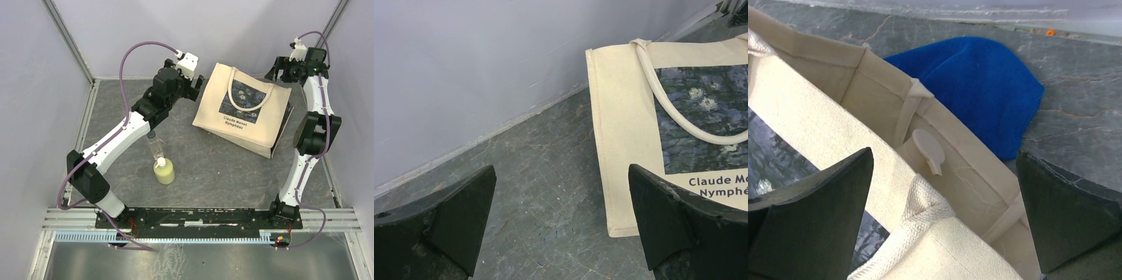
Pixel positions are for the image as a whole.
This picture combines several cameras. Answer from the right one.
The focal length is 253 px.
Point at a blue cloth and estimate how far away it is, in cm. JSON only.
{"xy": [979, 94], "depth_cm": 31.2}
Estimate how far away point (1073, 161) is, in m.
0.28
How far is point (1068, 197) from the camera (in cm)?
8.6
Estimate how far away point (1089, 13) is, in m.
0.28
